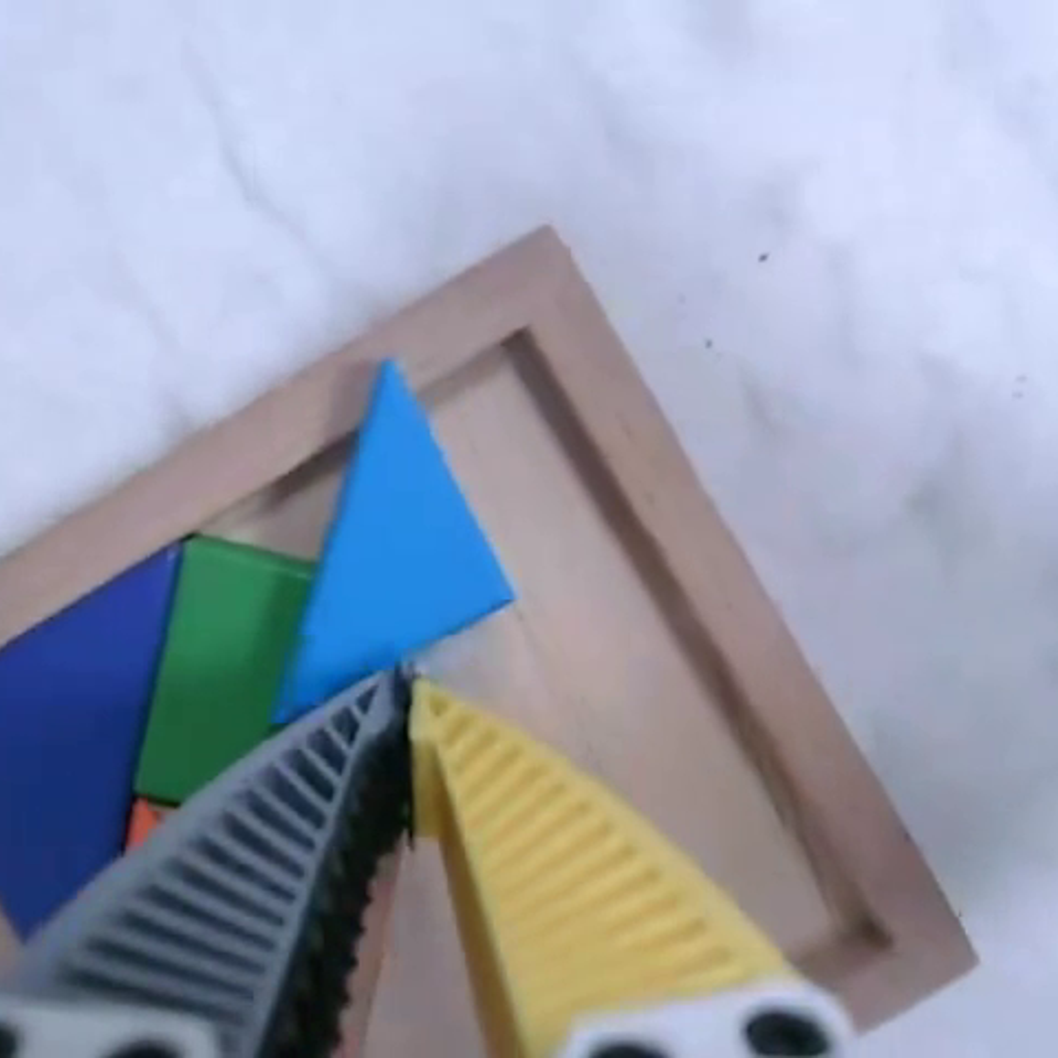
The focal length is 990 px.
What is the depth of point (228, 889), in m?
0.089
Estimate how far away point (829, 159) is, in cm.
14.0
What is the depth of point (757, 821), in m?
0.146
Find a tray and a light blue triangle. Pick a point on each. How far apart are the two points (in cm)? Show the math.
Tray: at (686, 598), depth ≈ 14.2 cm
Light blue triangle: at (402, 541), depth ≈ 12.9 cm
Difference in the image plane ≈ 4.1 cm
Depth difference = 14.2 - 12.9 = 1.3 cm
Straight-line distance = √(difference in the image plane² + depth difference²) = √(4.1² + 1.3²) = 4.3 cm
